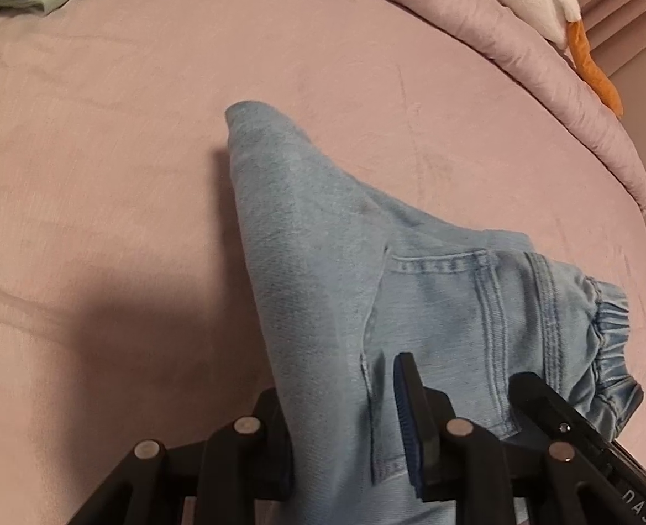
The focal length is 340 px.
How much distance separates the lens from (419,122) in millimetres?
272

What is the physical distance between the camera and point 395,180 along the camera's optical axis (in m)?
0.229

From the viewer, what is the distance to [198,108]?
0.187 meters

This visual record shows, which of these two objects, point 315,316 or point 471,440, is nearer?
point 471,440

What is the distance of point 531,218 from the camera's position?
0.298 meters

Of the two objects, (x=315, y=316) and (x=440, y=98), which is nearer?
(x=315, y=316)

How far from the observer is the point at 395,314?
14.8 cm

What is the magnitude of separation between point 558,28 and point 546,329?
30.53 inches

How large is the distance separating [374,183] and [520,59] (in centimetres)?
43.1

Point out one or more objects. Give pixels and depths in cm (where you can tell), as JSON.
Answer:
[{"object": "light denim pants", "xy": [360, 292]}, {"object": "pink bed sheet", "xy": [111, 165], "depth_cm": 15.2}]

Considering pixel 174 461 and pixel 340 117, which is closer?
pixel 174 461

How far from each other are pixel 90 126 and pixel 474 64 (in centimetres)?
47.1

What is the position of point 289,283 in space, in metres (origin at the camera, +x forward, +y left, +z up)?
(0.106, 0.010, -0.006)

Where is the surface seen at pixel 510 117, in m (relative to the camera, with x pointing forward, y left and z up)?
(0.372, -0.244, 0.198)

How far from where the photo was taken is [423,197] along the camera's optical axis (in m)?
0.234

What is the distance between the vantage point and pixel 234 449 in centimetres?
6.8

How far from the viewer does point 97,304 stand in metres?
0.127

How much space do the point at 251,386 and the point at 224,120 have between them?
15.3 centimetres
